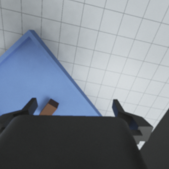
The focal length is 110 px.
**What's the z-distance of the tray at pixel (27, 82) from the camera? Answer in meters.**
0.240

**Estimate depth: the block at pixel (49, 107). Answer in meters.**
0.243

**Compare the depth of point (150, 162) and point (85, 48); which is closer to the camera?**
point (85, 48)

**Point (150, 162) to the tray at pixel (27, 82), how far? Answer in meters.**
2.338

